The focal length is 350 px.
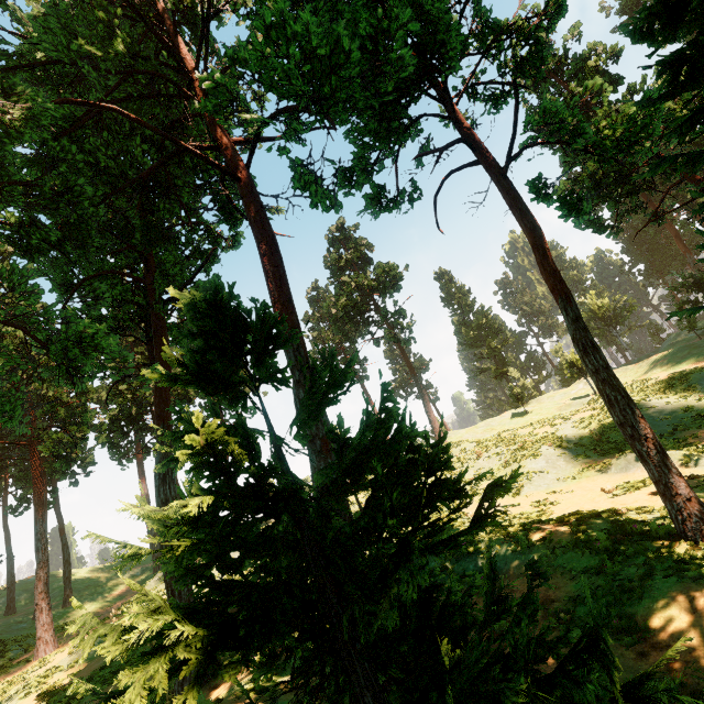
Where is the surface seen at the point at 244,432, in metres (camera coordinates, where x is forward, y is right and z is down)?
(2.22, -0.68, 0.51)

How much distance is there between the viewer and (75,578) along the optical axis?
41.0 meters

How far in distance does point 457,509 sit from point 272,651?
2004mm

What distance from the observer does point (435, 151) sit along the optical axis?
31.3ft

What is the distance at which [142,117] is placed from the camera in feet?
37.8

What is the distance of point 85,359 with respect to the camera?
297 inches

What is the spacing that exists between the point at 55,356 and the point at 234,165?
6.89 m

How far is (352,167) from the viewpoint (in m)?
12.1

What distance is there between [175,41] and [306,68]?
30.8ft

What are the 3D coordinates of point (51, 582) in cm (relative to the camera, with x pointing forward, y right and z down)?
(4031, -3445, 2639)

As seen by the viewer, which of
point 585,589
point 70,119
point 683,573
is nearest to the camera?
point 585,589

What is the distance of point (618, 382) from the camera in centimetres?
892

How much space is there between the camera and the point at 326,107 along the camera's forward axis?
905 centimetres

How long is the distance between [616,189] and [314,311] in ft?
144

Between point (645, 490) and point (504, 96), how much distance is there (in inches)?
623

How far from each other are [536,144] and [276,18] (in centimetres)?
804

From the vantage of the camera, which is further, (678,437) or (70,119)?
(678,437)

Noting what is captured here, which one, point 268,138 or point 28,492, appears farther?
point 28,492

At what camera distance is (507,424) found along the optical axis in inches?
1492

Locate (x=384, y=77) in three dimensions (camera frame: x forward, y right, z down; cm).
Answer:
(716, 66, -559)

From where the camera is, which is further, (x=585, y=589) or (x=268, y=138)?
(x=268, y=138)

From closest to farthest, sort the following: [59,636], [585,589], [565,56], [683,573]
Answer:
1. [585,589]
2. [683,573]
3. [565,56]
4. [59,636]

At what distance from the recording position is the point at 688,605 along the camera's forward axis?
626 cm
